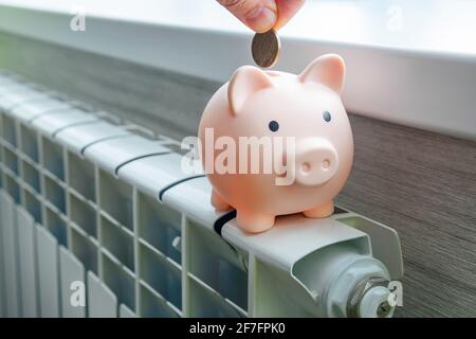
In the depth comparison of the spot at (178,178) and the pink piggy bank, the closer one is the pink piggy bank.
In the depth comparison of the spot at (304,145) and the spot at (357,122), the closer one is the spot at (304,145).
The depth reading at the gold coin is 21 in.
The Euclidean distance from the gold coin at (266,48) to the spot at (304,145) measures 3 in.
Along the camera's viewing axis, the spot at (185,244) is 24 in out.
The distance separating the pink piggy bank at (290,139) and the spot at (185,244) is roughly 6 in.
